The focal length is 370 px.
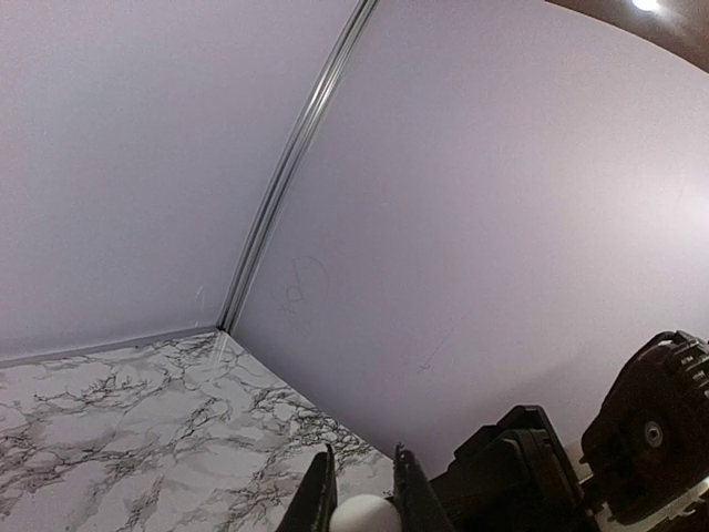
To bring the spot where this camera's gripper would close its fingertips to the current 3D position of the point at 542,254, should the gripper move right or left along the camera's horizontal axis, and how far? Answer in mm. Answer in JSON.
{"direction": "right", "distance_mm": 303}

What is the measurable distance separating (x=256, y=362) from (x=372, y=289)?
29.4 centimetres

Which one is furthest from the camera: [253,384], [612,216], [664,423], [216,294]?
[216,294]

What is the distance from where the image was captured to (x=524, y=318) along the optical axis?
0.595 meters

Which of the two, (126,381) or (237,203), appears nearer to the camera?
(126,381)

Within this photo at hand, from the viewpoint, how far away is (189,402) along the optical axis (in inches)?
21.53

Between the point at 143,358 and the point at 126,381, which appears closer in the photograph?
the point at 126,381

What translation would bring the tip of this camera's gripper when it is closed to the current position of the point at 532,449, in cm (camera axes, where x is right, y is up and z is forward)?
(6.5, -1.5, 3.0)

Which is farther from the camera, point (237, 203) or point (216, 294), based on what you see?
point (216, 294)

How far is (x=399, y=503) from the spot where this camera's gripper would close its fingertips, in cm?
2.7

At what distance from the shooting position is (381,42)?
0.698m

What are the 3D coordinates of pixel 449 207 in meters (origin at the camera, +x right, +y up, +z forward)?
(0.157, 0.117, 0.650)

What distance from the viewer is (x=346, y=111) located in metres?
0.737

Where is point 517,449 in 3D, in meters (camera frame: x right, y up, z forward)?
(0.059, -0.066, 0.122)

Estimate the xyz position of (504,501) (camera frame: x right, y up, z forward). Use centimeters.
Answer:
(5.1, -8.1, 11.0)

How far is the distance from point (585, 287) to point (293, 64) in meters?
0.683

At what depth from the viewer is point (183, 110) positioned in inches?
20.51

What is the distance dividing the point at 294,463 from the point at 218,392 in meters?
0.188

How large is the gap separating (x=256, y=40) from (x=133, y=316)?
21.89 inches

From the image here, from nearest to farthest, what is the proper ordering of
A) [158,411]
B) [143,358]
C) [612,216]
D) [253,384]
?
[158,411] → [612,216] → [143,358] → [253,384]

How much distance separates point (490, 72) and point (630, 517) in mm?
715

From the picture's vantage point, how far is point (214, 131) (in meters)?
0.596

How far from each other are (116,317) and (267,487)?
1.330 ft

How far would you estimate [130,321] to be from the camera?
61.7 cm

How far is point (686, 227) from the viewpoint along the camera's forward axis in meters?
0.464

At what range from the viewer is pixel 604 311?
1.752 ft

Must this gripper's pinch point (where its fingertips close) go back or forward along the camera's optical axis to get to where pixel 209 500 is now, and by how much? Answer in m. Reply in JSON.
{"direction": "forward", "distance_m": 0.302}
